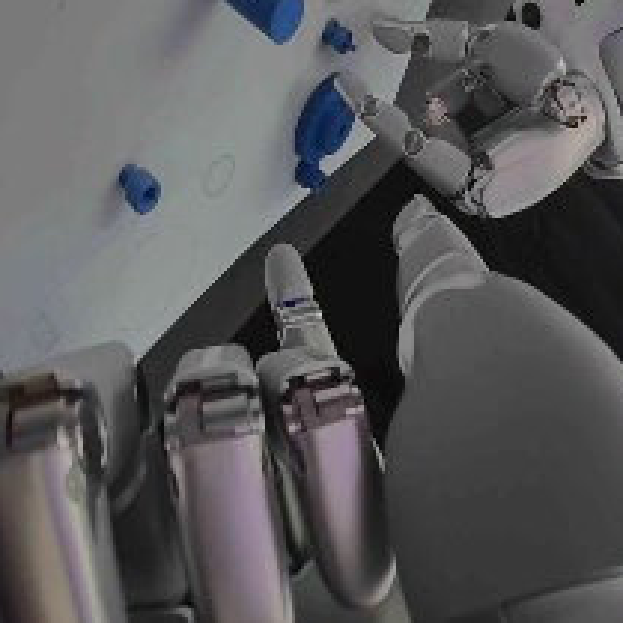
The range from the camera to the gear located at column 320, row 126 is 0.275 m.
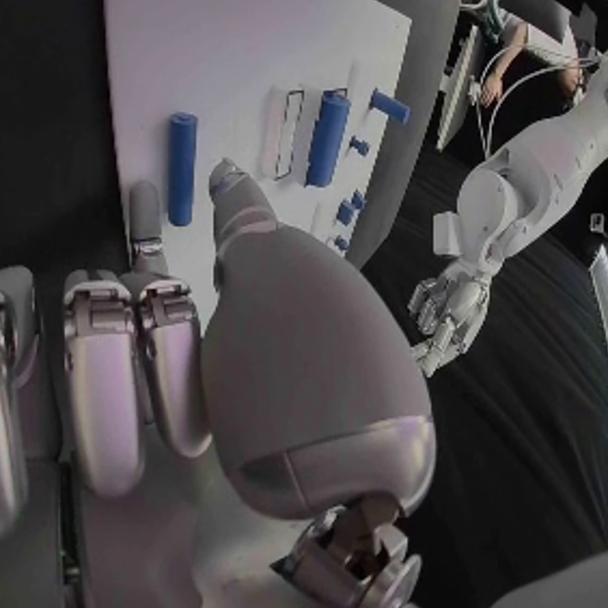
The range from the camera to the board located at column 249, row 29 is 0.130 m.
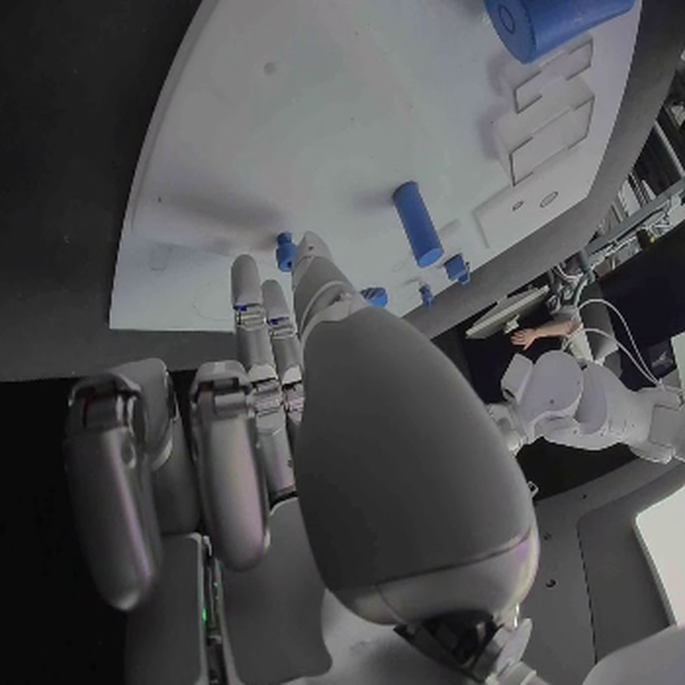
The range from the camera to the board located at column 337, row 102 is 0.084 m.
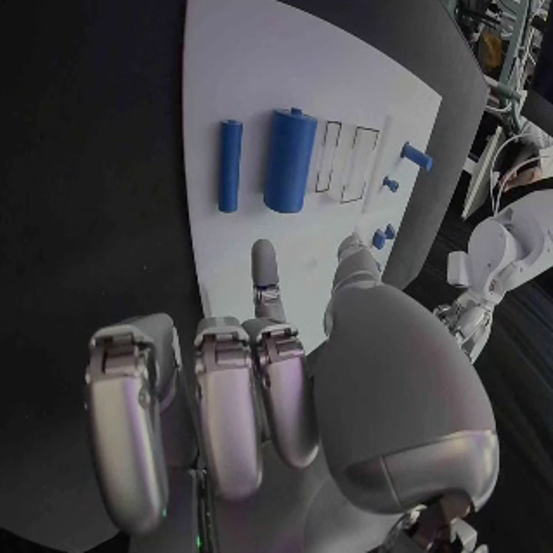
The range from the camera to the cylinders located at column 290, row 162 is 0.159 m.
